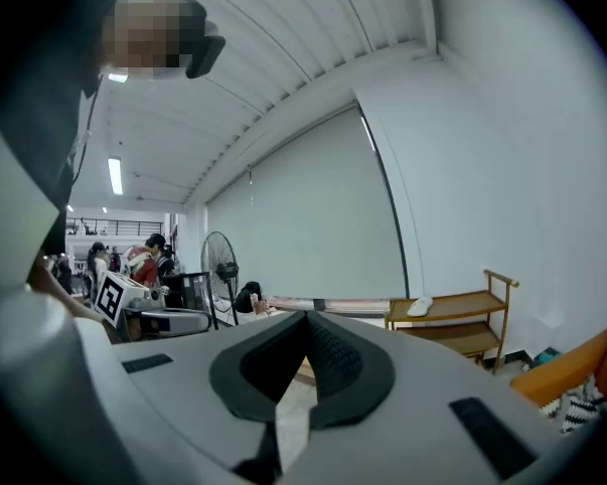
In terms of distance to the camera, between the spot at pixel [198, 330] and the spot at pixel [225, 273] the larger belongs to the spot at pixel [225, 273].
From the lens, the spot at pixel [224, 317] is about seven feet away.
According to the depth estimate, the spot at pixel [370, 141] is four feet from the camera.
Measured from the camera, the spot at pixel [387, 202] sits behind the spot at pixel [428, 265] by one foot.
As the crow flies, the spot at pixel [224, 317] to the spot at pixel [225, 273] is four feet.
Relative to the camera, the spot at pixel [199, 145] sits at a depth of six feet.
